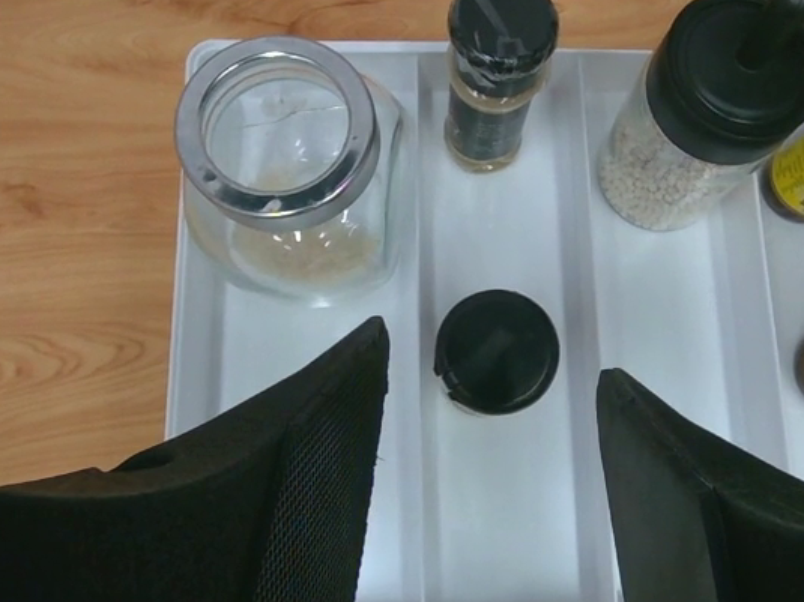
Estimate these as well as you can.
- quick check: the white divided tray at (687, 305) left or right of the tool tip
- Going by the photo, right.
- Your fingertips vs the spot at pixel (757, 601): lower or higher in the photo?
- In the photo, the fingertips appear higher than the spot at pixel (757, 601).
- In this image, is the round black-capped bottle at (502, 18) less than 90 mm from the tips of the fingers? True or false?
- False.
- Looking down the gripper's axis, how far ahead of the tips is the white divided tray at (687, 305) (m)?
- Looks like 0.129 m.
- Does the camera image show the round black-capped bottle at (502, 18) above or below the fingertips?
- In the camera image, the round black-capped bottle at (502, 18) is above the fingertips.
